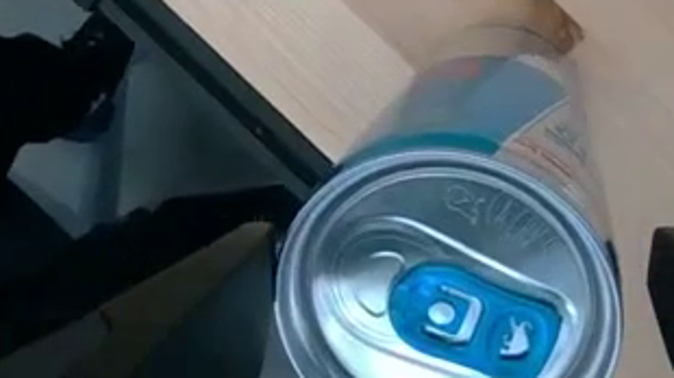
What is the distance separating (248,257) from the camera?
3.64 inches

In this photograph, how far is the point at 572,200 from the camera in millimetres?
98

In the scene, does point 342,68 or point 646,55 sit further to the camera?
point 342,68

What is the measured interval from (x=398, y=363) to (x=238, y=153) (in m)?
0.160

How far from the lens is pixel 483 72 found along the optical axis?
0.146 meters

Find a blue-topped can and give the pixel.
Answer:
[448, 305]

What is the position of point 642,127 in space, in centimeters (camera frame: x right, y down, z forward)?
(9.7, -1.9, 21.3)

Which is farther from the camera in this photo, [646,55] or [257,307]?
[646,55]

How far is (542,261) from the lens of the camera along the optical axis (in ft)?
0.328

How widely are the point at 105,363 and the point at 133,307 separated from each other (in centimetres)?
1.3

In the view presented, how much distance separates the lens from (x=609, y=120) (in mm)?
216

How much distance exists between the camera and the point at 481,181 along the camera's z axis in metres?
0.100

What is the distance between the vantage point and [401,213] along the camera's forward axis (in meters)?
0.103

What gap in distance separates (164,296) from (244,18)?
17.4 cm

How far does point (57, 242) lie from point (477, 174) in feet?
2.476

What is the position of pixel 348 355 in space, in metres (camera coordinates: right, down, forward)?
(0.002, 0.025, 0.112)

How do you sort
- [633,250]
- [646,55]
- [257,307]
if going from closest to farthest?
1. [257,307]
2. [646,55]
3. [633,250]

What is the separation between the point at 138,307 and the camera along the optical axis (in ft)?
0.257
